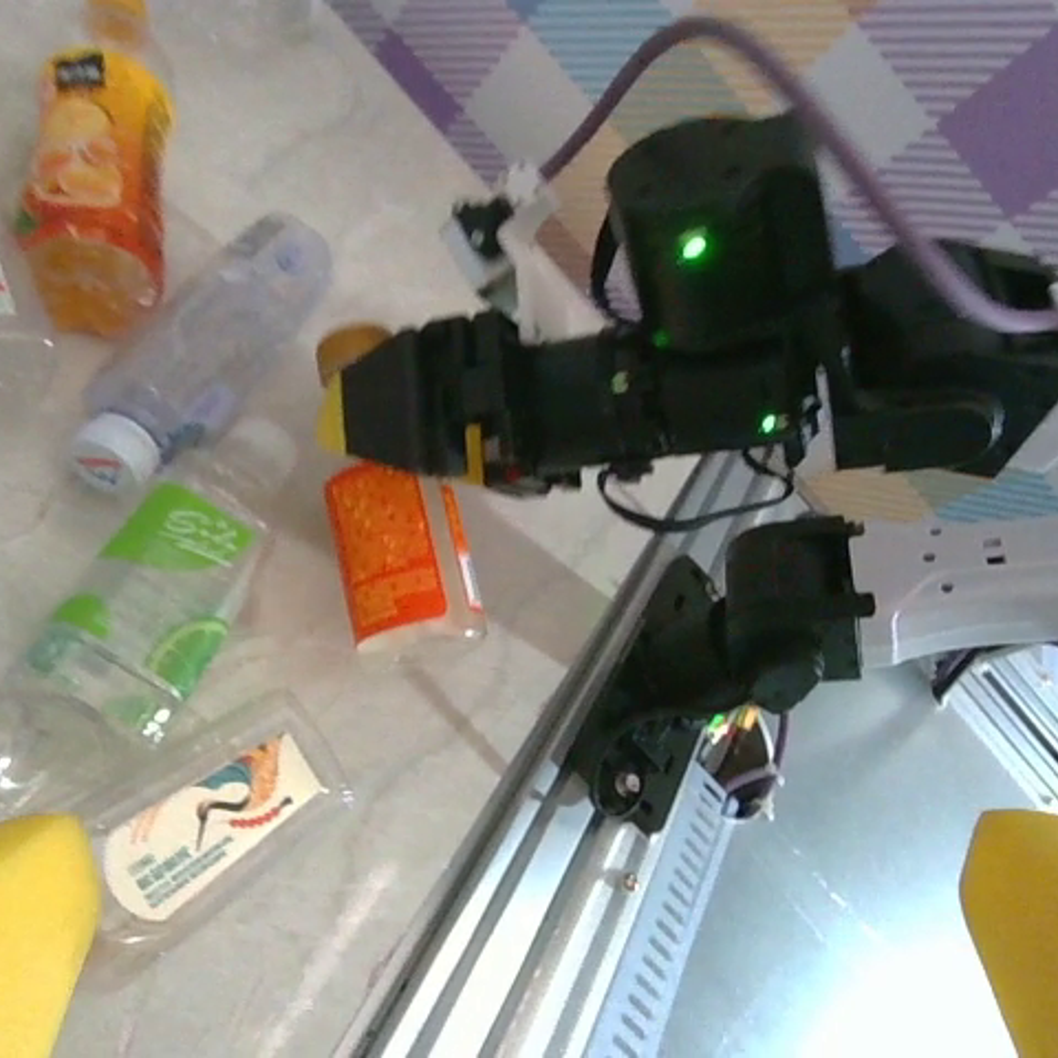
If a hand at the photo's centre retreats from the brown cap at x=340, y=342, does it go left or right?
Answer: right
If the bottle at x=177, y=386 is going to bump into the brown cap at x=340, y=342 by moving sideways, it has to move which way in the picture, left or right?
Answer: right
